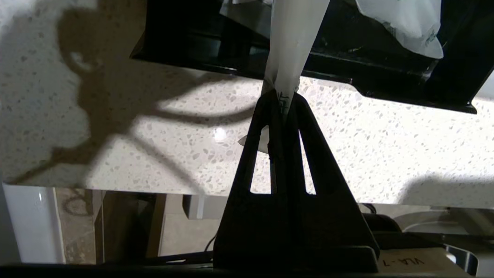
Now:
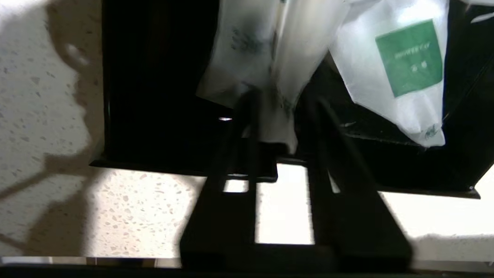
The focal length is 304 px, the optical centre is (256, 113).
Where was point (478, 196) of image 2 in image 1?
[475, 111]
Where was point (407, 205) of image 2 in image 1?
[409, 143]
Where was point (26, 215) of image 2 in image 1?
[55, 138]
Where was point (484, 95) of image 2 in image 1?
[479, 16]
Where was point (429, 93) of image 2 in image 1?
out of view
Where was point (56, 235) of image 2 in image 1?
[80, 162]
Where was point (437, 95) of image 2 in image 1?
out of view
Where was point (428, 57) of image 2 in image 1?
out of view
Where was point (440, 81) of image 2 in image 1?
out of view
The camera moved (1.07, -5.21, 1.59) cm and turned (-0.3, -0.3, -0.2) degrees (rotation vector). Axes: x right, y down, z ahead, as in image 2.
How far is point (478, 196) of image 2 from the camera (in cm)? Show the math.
Match in image 1: (475, 111)
Lens distortion: small
Without the rotation = (475, 111) rotated by (0.3, 0.3, 0.2) degrees = (477, 110)
Disparity in y = 110 - 196 = -86 px
Pixels from centre = 110 - 113 = -3 px
Depth = (focal length * move down - pixels from centre * move ahead) / disparity = (304 * (-5.21) - (-3) * 1.59) / (-86) = (-1583.84 - (-4.77)) / (-86) = -1579.07 / (-86) = 18.4 cm
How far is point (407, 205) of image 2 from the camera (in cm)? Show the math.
Match in image 1: (409, 143)
Lens distortion: small
Without the rotation = (409, 143) rotated by (0.3, 0.3, 0.2) degrees = (411, 142)
Disparity in y = 142 - 205 = -63 px
Pixels from centre = 142 - 113 = 29 px
Depth = (focal length * move down - pixels from centre * move ahead) / disparity = (304 * (-5.21) - 29 * 1.59) / (-63) = (-1583.84 - 46.11) / (-63) = -1629.95 / (-63) = 25.9 cm
